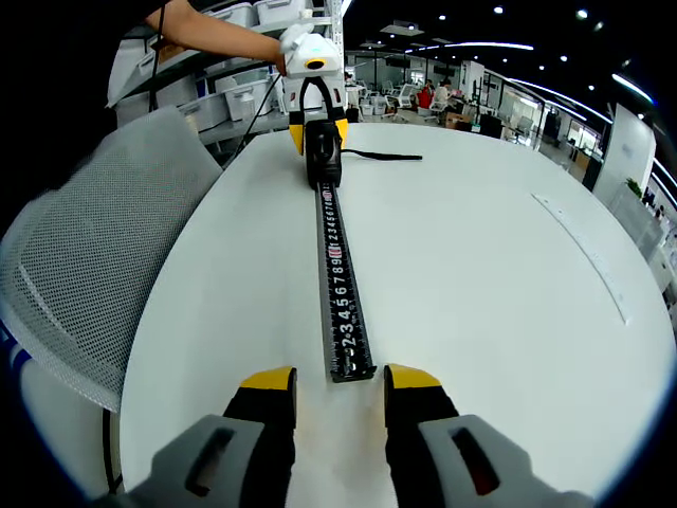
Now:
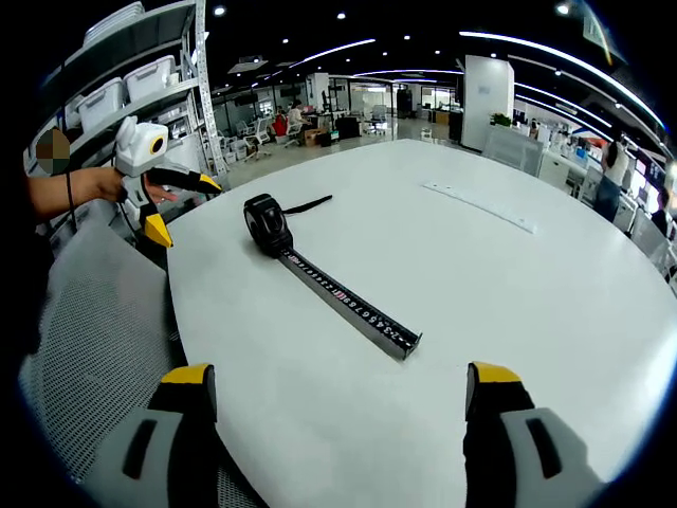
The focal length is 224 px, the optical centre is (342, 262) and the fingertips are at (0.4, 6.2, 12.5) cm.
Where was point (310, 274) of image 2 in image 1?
[327, 216]
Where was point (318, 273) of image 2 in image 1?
[337, 219]
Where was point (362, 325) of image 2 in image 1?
[325, 301]
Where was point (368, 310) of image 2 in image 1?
[347, 288]
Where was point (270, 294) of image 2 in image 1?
[278, 220]
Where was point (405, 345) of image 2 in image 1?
[347, 364]
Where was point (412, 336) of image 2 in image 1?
[366, 359]
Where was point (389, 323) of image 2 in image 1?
[356, 321]
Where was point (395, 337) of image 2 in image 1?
[346, 343]
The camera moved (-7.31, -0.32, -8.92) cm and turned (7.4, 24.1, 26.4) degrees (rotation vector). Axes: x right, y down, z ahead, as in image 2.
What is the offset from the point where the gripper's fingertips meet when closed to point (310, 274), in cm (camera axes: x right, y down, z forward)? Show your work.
In image 1: (327, 216)
Lens distortion: small
With the camera's turn undone = (327, 216) rotated by (-7.4, -24.1, -26.4) degrees = (212, 277)
Parallax in x = 212 − 310 = -98 px
Pixels from centre = 212 − 342 = -130 px
Depth = (focal length × move right − pixels from centre × move ahead) ÷ parallax = (224 × (-7.31) − (-130) × (-8.92)) ÷ (-98) = (-1637.44 − 1159.6) ÷ (-98) = -2797.04 ÷ (-98) = 28.5 cm
Right of the camera = (x − centre x) × depth ÷ focal length = (310 − 342) × 28.5 ÷ 224 = -4.1 cm
Down from the camera = (y − centre y) × depth ÷ focal length = (274 − 262) × 28.5 ÷ 224 = 1.5 cm
Offset = (right, down, depth) − fingertips = (-4.1, 1.5, 28.5) − (0.4, 6.2, 12.5) = (-4.5, -4.7, 16.0) cm
Between the fingers? no
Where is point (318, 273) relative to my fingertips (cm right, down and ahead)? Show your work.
In image 1: (337, 219)
Lens distortion: small
With the camera's turn undone = (337, 219) rotated by (-7.4, -24.1, -26.4) degrees = (225, 275)
Parallax in x = 225 − 318 = -93 px
Pixels from centre = 225 − 342 = -117 px
Depth = (focal length × move right − pixels from centre × move ahead) ÷ parallax = (224 × (-7.31) − (-117) × (-8.92)) ÷ (-93) = (-1637.44 − 1043.64) ÷ (-93) = -2681.08 ÷ (-93) = 28.8 cm
Right of the camera = (x − centre x) × depth ÷ focal length = (318 − 342) × 28.8 ÷ 224 = -3.1 cm
Down from the camera = (y − centre y) × depth ÷ focal length = (273 − 262) × 28.8 ÷ 224 = 1.4 cm
Offset = (right, down, depth) − fingertips = (-3.1, 1.4, 28.8) − (0.4, 6.2, 12.5) = (-3.5, -4.8, 16.3) cm
Between the fingers? no
